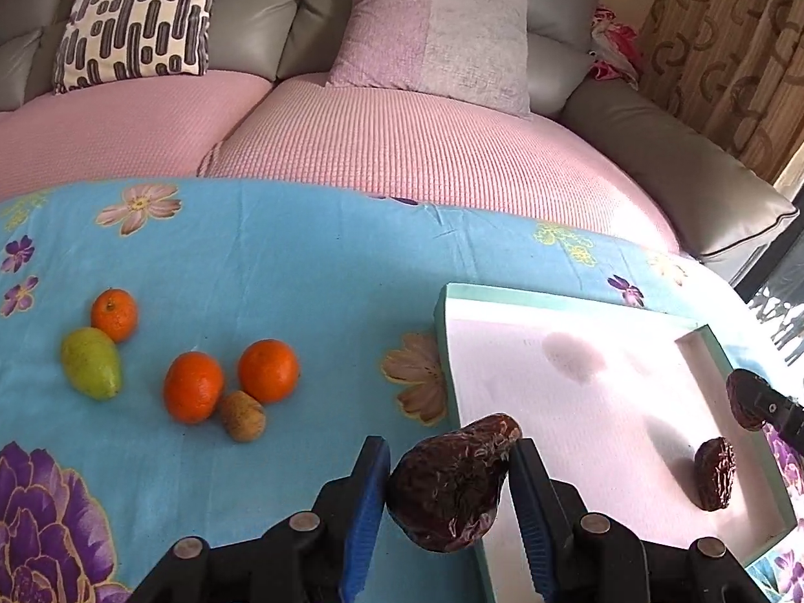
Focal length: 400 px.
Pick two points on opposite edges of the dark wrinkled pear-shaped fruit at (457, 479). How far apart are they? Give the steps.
True span ~ 2.9 cm
Edges: (400, 460), (499, 493)
Span in the image = sqrt((499 - 400)**2 + (493 - 460)**2) = 104 px
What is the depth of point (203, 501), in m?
0.160
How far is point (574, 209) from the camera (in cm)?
51.1
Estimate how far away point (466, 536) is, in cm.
9.9
